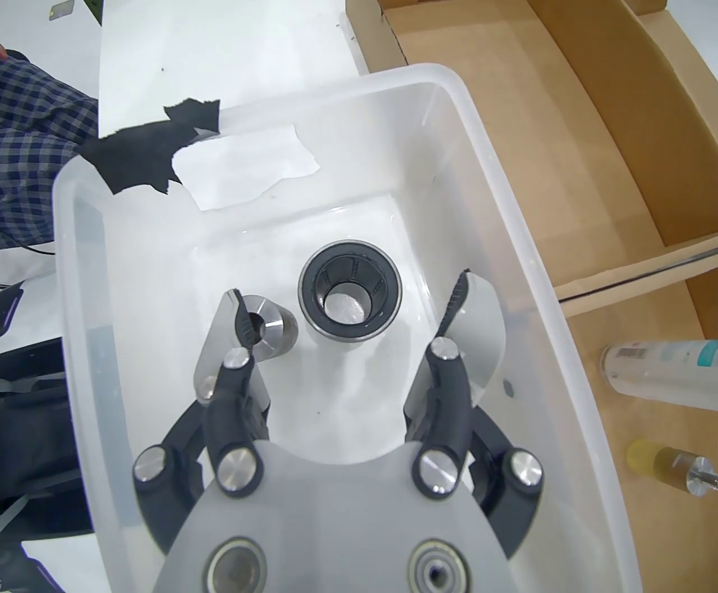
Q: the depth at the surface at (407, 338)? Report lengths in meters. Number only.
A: 0.198
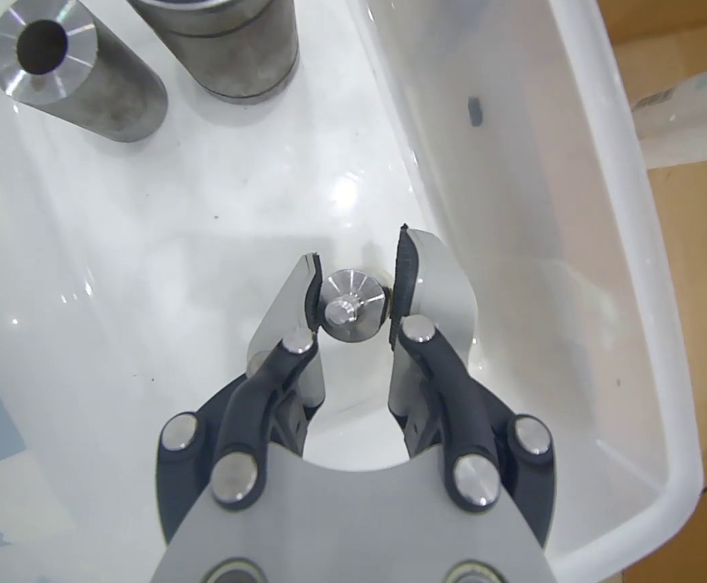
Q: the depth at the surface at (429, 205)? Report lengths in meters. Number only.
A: 0.159
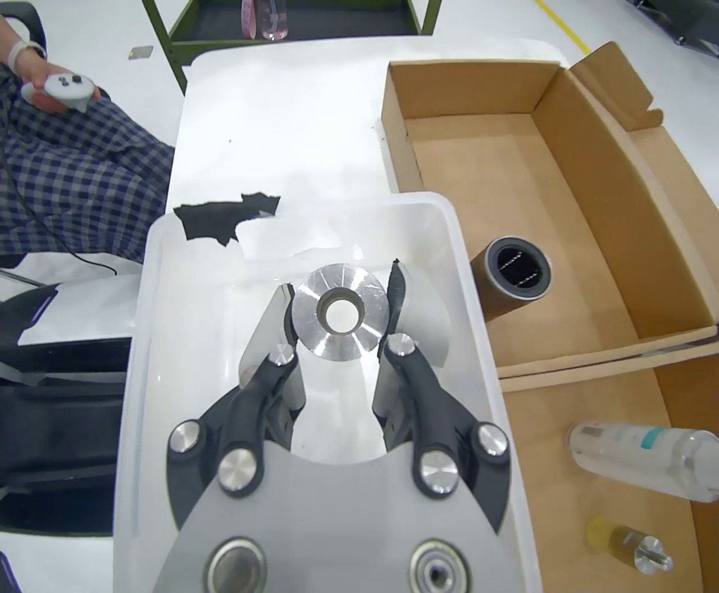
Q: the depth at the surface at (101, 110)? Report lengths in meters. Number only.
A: 0.441
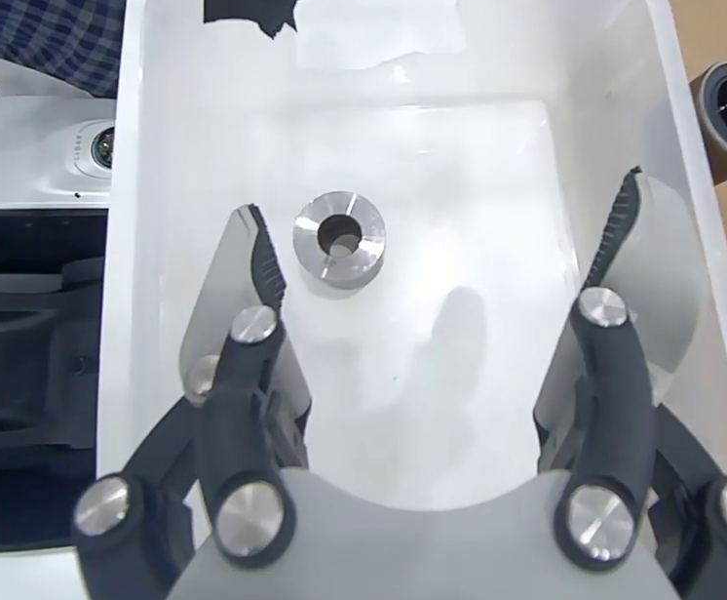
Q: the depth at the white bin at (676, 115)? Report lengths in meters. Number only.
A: 0.145
